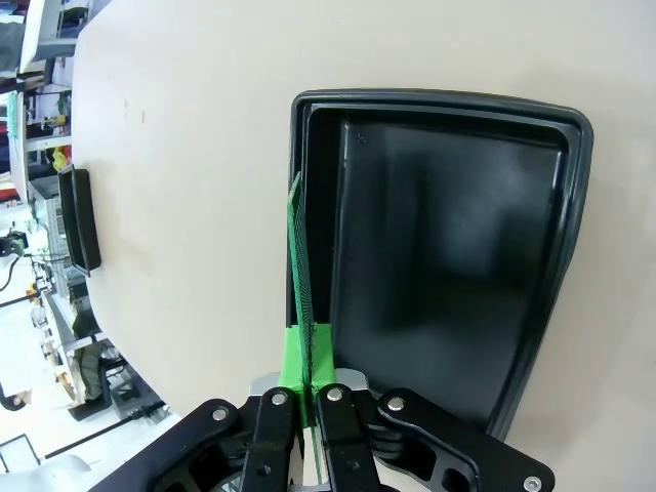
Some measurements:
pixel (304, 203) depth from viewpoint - 19 cm.
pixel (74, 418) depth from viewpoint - 216 cm.
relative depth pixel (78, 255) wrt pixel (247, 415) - 49 cm.
